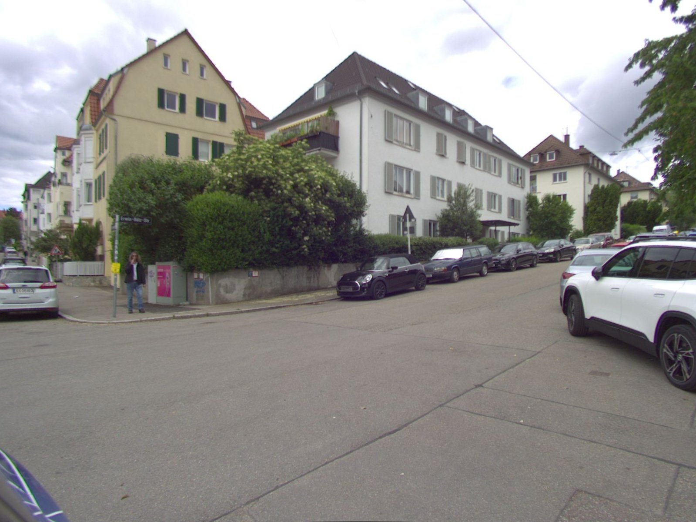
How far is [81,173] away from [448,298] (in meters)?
33.1

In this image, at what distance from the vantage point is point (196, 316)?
12.1 metres

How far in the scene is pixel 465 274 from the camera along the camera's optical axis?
2021 centimetres

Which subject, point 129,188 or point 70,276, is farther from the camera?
point 70,276

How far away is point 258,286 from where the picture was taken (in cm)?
1559

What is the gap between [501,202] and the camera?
36033 millimetres

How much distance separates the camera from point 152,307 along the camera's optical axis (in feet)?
46.9

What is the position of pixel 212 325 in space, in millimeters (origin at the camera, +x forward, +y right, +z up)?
(9875, -3049, -1404)

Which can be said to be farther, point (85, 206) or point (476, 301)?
point (85, 206)

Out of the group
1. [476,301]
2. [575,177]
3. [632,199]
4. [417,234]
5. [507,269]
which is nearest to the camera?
[476,301]

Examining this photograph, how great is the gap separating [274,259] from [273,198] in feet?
7.09

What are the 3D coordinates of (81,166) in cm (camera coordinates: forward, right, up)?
(3448, -2066, 711)

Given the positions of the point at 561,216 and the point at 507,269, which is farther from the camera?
the point at 561,216

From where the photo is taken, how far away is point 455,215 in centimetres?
2665

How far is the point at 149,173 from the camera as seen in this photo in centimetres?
1496

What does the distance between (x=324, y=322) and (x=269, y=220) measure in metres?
6.77

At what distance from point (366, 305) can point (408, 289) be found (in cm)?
398

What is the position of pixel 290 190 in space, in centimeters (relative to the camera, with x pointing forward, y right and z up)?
(1562, -203, 246)

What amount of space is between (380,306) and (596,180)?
48.4 meters

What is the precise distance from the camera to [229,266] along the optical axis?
14616 mm

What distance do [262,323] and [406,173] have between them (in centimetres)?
1986

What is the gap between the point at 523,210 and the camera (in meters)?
39.4

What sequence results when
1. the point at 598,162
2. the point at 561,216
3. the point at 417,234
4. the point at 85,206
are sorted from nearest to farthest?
the point at 417,234 → the point at 85,206 → the point at 561,216 → the point at 598,162
